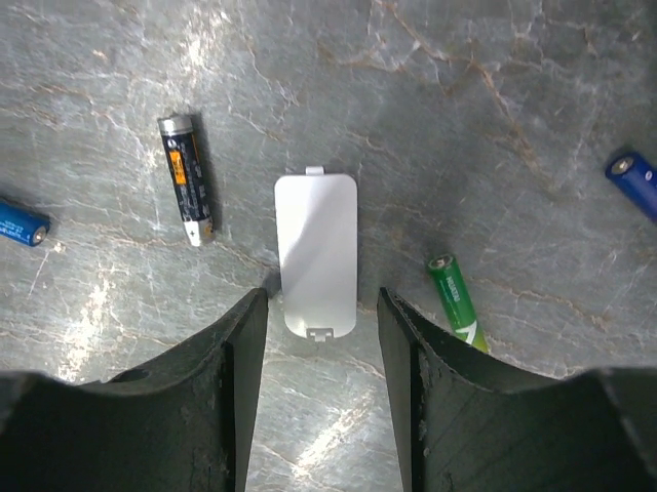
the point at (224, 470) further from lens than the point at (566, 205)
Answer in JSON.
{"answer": false}
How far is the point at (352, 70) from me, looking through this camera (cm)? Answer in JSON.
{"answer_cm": 11.9}
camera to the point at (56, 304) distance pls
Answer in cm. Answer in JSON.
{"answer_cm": 16.2}
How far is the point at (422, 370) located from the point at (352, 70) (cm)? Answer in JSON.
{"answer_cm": 8.7}
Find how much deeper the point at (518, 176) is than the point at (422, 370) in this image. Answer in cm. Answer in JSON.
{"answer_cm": 4.8}
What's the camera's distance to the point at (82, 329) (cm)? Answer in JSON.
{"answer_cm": 16.7}
